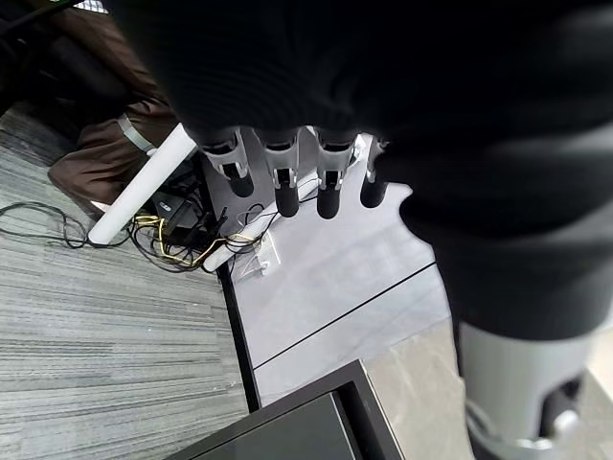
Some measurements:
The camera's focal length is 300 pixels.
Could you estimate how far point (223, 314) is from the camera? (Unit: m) about 1.008 metres
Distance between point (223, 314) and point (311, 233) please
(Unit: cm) about 40.9 centimetres
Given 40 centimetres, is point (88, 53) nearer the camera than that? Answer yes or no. no
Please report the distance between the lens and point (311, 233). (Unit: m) about 0.937 metres
